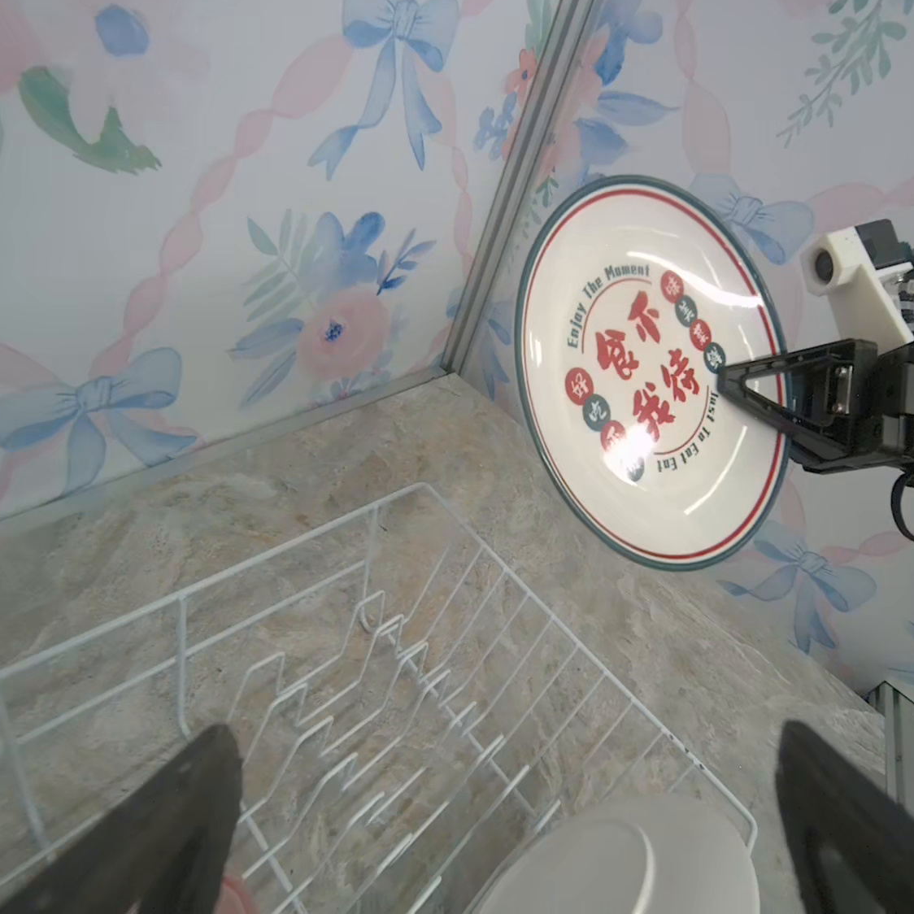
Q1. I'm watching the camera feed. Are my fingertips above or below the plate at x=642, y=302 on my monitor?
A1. Below.

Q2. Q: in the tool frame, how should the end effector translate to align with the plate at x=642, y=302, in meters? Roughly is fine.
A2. 0.09 m to the right and 0.01 m up.

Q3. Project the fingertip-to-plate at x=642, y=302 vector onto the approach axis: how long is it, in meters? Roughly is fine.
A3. Approx. 0.27 m.

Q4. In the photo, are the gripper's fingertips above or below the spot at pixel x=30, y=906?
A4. Above.

